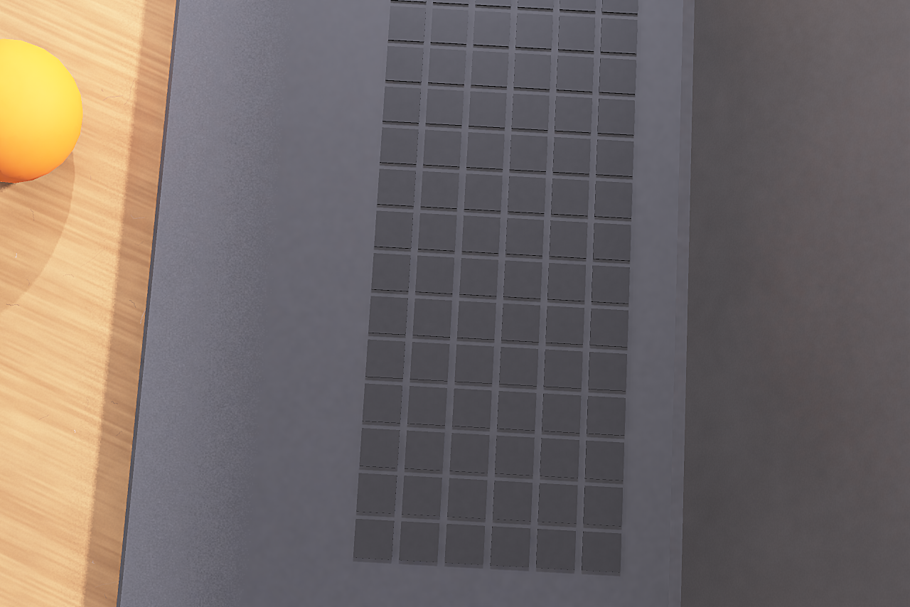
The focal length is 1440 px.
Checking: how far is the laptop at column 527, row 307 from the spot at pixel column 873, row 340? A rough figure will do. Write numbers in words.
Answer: one hundred sixty-two millimetres
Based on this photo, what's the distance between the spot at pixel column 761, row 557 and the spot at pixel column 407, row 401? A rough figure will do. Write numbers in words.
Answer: one hundred sixty-one millimetres
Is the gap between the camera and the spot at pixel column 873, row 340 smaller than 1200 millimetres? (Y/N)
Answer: Y
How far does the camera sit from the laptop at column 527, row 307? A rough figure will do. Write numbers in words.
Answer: six hundred eighteen millimetres
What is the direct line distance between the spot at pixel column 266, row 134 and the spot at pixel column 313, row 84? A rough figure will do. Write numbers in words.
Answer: thirty-one millimetres
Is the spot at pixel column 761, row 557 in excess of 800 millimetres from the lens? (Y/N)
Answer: N
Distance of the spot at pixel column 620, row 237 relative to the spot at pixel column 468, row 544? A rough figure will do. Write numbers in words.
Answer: one hundred forty-eight millimetres
